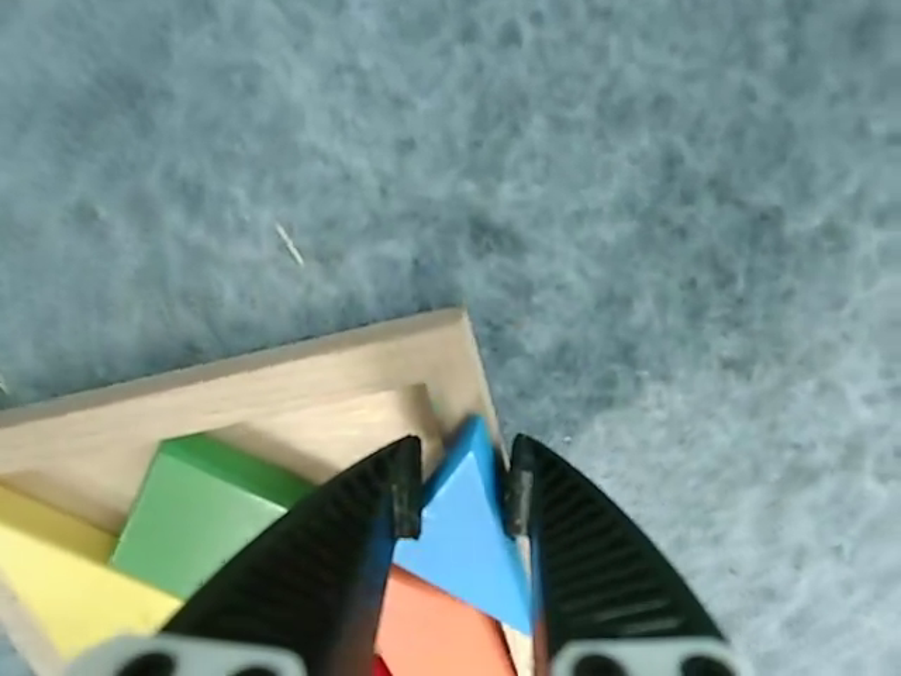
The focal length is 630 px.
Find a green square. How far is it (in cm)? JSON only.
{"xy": [211, 496], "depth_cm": 12.1}
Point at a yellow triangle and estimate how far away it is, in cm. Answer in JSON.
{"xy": [54, 555], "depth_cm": 12.8}
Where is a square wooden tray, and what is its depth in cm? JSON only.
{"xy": [311, 404], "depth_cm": 11.5}
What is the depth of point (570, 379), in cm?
12.1
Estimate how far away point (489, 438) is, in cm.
11.7
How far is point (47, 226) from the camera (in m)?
0.11
